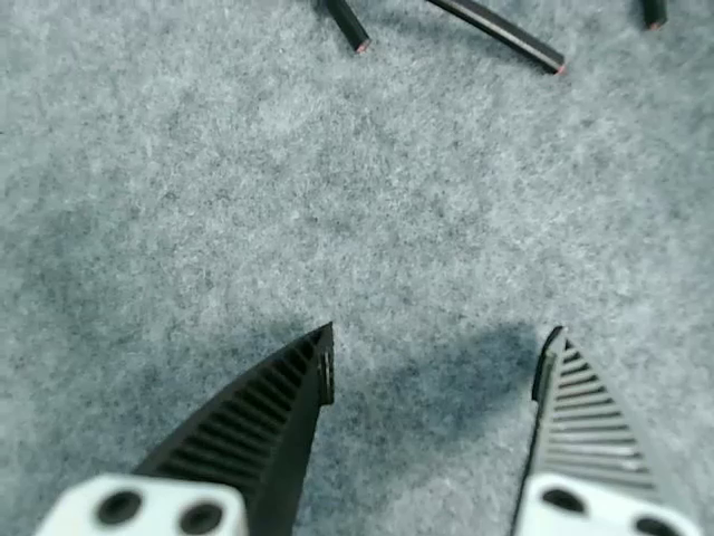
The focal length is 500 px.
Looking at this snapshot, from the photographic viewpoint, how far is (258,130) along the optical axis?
13.7cm

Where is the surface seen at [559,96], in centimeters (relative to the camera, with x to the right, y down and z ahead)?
(5.0, -4.2, 12.5)

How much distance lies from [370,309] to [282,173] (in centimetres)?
4.4

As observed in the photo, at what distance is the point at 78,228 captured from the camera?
0.146 m

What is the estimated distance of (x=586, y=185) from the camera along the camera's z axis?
123 mm

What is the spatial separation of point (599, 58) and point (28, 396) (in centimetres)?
17.9

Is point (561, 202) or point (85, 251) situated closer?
point (561, 202)

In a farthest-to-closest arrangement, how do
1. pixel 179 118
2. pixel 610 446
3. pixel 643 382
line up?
pixel 179 118
pixel 643 382
pixel 610 446

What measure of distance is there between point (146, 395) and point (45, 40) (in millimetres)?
109

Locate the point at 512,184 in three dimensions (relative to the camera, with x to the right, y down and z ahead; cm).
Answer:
(3.9, -2.1, 12.6)

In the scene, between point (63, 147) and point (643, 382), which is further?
point (63, 147)

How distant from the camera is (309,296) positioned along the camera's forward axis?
0.439 feet

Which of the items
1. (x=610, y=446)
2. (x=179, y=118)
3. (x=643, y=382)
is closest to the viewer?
(x=610, y=446)

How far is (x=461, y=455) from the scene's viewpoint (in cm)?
12.6

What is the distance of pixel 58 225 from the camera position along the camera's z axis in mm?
147

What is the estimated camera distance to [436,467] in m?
0.127

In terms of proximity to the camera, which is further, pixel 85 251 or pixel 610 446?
pixel 85 251

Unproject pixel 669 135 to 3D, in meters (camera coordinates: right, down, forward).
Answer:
(0.075, -0.032, 0.121)

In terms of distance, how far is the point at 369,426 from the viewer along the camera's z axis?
0.428 feet

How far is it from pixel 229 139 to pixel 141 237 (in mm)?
37

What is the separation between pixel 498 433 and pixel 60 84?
15.6 cm

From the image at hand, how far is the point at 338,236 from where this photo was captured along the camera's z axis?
0.436 feet

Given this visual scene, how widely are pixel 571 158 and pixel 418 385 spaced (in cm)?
6.8
